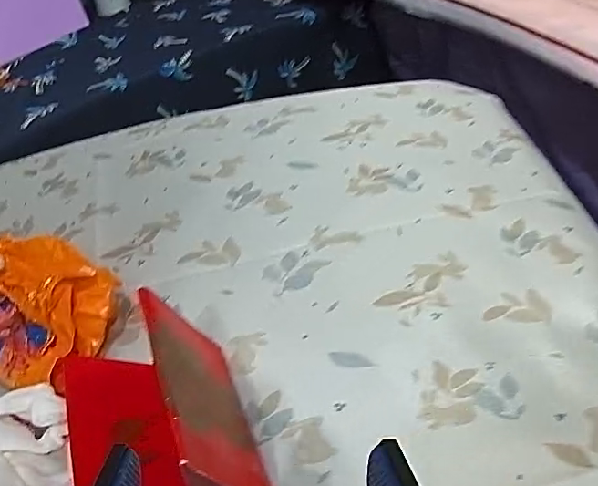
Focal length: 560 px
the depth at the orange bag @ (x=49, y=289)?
25.7 centimeters
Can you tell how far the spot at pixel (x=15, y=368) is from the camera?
25.5 centimeters
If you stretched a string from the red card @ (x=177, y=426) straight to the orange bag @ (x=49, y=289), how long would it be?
12.6 centimeters
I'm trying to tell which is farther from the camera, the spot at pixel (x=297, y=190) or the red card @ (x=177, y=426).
the spot at pixel (x=297, y=190)
